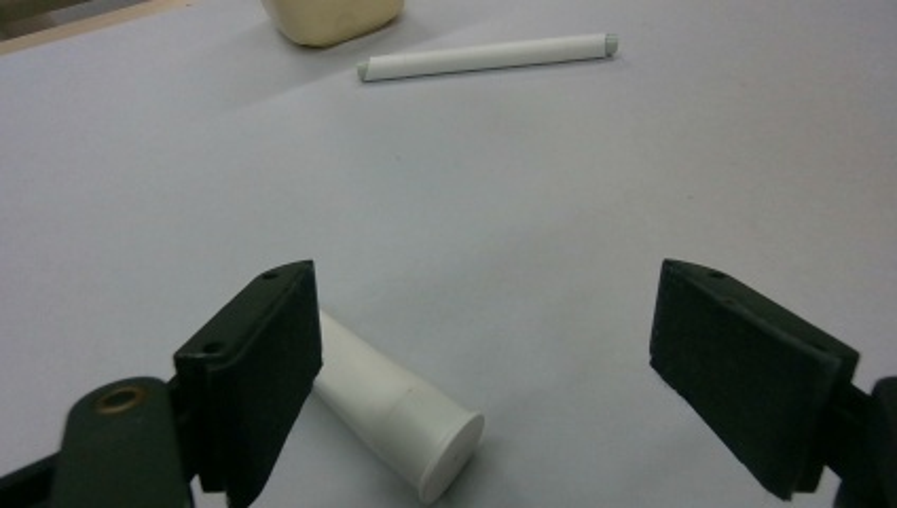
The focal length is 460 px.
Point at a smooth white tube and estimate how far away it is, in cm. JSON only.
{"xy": [599, 45], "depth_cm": 25.9}
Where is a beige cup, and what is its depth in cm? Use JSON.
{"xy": [318, 24], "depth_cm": 27.7}
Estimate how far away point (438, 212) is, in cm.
19.9
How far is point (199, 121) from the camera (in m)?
0.258
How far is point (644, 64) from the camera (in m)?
0.256
